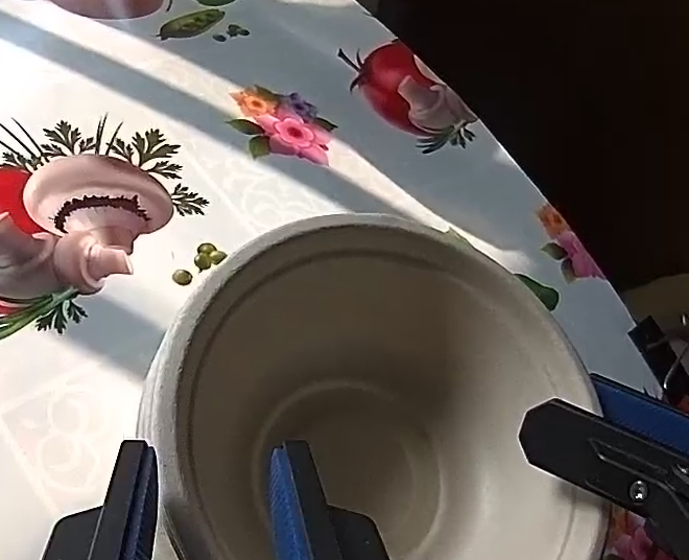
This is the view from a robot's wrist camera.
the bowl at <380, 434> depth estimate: 0.199 meters
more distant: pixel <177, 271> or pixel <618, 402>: Pixel <177, 271>
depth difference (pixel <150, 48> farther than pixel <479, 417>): 0.101 meters
